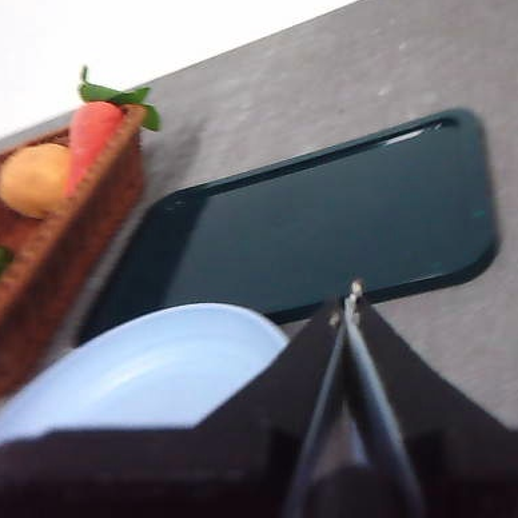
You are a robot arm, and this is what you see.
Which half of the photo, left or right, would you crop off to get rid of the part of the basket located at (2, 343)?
left
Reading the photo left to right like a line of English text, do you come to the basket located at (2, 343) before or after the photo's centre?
before
